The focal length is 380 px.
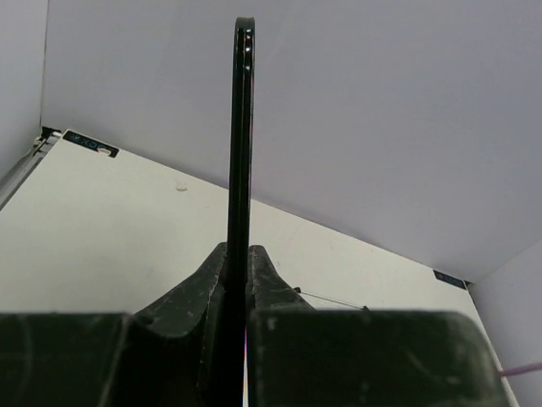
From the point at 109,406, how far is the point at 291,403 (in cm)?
1.9

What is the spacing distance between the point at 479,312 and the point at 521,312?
0.117 m

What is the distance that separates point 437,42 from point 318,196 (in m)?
0.396

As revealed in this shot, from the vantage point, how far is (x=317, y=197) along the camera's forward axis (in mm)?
905

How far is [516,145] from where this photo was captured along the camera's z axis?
0.799 m

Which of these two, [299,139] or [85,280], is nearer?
[85,280]

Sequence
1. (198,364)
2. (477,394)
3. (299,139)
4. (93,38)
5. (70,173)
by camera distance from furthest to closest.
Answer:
(299,139) > (70,173) > (93,38) > (198,364) > (477,394)

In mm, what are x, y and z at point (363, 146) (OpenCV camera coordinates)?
(194, -121, 807)

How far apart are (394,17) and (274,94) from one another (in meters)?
0.243

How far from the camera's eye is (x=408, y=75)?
0.704 meters

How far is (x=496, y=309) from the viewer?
101.4cm

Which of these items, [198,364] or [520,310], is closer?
[198,364]

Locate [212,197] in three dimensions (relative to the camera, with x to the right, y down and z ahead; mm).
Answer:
(-132, -14, 847)

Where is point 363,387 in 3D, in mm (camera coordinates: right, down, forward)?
(7, 14, 29)

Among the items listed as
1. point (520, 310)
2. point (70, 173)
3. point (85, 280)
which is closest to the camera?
point (85, 280)

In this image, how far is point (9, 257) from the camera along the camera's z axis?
54.8cm

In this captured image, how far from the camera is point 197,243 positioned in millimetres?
734

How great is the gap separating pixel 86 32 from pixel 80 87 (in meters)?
0.115

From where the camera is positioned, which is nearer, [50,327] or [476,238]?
[50,327]

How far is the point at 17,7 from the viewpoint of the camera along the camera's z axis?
0.529 meters

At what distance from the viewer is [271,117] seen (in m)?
0.767

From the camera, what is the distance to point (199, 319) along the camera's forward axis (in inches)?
2.94

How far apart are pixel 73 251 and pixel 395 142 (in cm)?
65.2
